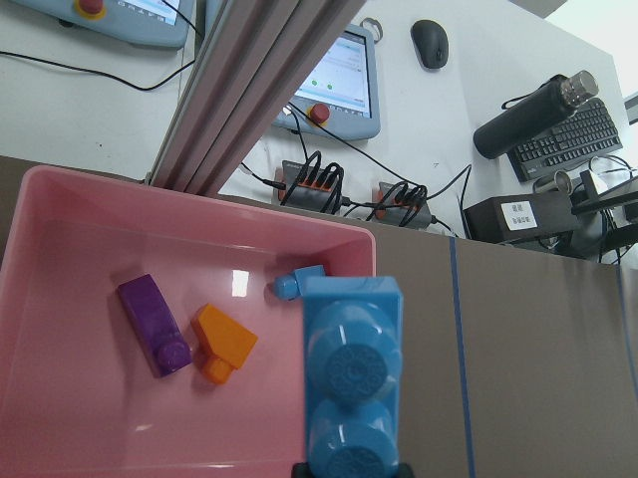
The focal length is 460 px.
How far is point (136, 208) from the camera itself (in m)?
0.432

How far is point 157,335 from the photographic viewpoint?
42.5 centimetres

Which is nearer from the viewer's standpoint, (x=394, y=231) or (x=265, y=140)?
(x=394, y=231)

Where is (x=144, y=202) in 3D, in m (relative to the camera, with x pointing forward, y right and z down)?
(0.419, -0.158, -0.035)

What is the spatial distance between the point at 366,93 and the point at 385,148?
0.335ft

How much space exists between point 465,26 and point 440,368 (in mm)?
801

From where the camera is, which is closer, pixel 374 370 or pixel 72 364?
pixel 374 370

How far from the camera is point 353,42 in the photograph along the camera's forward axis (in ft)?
2.689

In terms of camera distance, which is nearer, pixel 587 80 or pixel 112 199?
pixel 112 199

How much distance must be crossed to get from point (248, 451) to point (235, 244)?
0.218m

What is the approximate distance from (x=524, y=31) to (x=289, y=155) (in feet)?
2.659

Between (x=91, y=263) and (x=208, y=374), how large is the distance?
15.8 centimetres

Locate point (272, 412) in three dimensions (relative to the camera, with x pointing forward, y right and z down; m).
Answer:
(0.495, -0.050, 0.183)

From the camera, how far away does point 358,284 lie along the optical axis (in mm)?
146

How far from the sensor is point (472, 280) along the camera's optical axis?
2.261ft

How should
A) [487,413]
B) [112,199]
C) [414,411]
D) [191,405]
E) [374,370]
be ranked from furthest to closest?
[487,413] > [414,411] > [191,405] > [112,199] > [374,370]

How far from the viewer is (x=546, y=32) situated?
1210 millimetres

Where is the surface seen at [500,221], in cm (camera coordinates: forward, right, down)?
(81.5, 31.9, -3.5)

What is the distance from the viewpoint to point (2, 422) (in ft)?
1.264

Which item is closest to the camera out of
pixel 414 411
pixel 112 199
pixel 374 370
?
pixel 374 370

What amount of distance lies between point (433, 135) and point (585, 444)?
0.581 meters

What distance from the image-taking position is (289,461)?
0.489 m

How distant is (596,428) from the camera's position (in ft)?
2.381
